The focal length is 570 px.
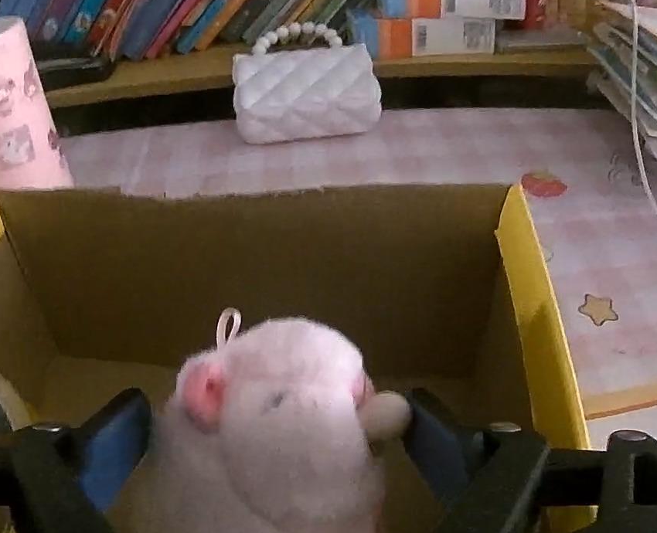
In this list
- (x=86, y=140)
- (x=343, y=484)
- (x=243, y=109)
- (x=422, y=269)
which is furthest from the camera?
(x=86, y=140)

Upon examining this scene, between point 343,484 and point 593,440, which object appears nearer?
point 343,484

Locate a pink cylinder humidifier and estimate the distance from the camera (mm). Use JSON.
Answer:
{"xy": [0, 105], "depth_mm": 331}

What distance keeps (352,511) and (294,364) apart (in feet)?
0.106

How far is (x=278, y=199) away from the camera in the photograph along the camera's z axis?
0.231m

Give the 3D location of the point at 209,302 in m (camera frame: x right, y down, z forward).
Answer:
(-0.057, 0.017, 0.272)

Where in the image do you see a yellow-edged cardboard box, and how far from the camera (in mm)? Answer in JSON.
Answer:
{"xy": [534, 290], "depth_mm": 183}

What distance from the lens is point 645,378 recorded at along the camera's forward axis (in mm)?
290

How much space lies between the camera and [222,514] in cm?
10.7

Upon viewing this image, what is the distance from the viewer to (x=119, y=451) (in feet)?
0.334

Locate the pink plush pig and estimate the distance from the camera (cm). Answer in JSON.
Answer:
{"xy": [279, 429], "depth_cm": 10.6}

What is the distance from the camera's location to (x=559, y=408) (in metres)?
0.149

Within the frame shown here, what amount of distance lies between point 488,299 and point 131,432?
0.605 feet

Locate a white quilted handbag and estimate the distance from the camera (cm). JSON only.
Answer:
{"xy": [306, 93], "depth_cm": 47.3}

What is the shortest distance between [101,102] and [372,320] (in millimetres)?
445

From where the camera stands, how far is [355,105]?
479 millimetres

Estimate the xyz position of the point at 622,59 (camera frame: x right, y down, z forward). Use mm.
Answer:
(272, -186, 455)

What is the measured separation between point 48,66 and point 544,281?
22.29 inches

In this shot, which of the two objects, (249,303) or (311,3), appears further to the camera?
(311,3)

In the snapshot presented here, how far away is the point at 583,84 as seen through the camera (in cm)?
56.3

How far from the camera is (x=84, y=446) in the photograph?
0.090 metres
